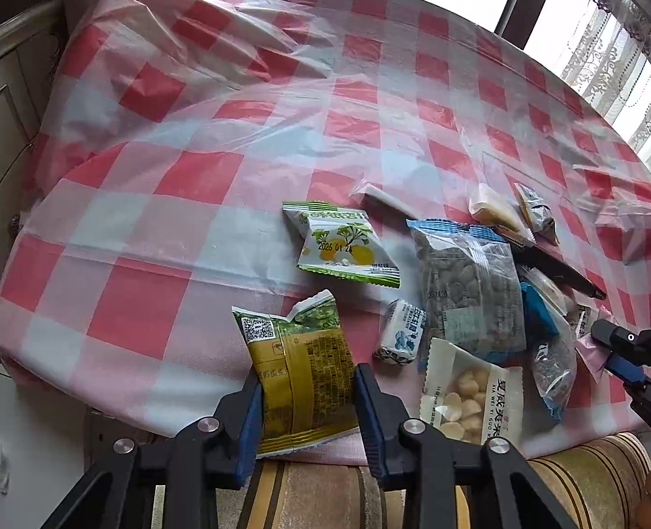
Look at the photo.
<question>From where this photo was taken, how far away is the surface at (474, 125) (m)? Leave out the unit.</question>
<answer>0.348</answer>
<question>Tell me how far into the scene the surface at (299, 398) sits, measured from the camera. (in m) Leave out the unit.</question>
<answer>0.100</answer>
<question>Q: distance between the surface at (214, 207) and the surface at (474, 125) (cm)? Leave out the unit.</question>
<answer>37.2</answer>
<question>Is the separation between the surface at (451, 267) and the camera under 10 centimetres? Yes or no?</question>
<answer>No.</answer>
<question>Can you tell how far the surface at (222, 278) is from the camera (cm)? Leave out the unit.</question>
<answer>16.1</answer>
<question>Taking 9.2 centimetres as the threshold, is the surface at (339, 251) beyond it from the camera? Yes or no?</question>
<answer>Yes.</answer>
